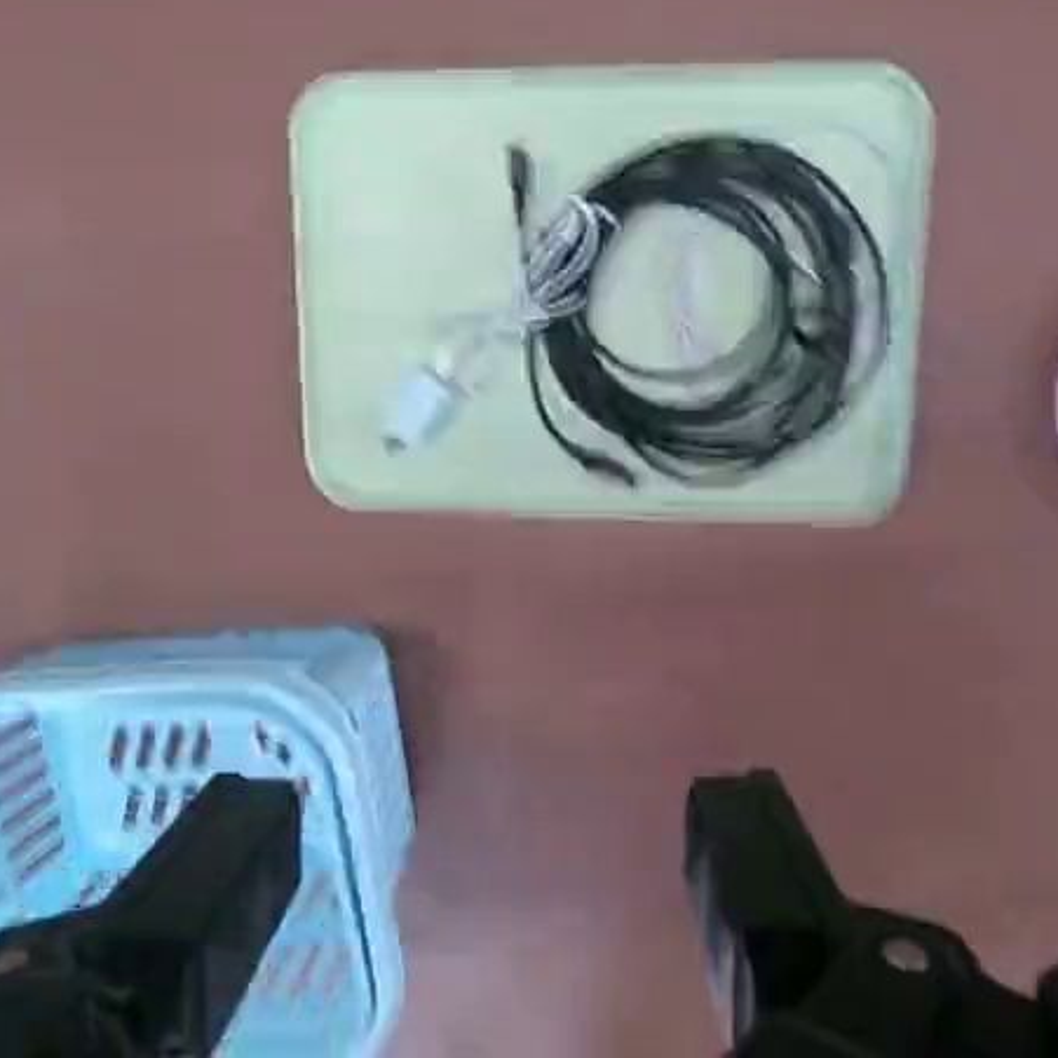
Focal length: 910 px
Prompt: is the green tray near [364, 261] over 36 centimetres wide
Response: no

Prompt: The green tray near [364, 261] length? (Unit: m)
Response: 0.385 metres

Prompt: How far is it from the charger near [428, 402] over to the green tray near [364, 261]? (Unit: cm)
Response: 9.6 centimetres

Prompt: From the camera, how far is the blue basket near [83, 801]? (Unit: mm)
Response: 670 millimetres

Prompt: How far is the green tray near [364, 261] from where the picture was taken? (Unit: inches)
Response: 22.5 inches

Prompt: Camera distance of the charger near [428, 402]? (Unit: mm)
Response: 585 millimetres

